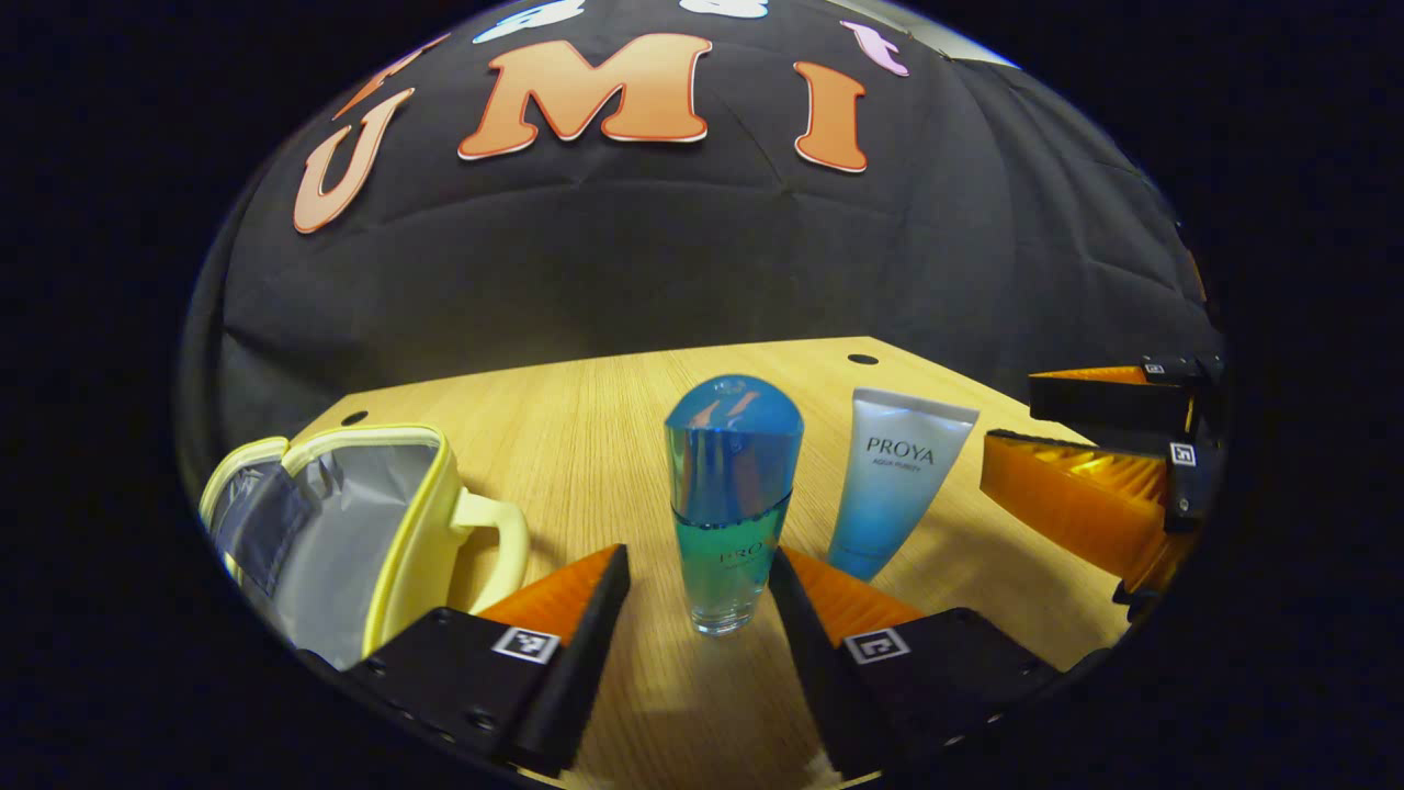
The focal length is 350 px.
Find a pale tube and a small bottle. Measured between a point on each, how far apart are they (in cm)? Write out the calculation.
Pale tube: pixel (908, 429), depth ≈ 12.1 cm
Small bottle: pixel (733, 424), depth ≈ 8.3 cm
Gap across the image ≈ 7.4 cm
Depth gap = 12.1 - 8.3 = 3.8 cm
Total distance = √(gap across the image² + depth gap²) = √(7.4² + 3.8²) = 8.3 cm
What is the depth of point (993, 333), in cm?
72.7
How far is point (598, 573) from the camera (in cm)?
11.3
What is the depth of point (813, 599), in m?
0.093
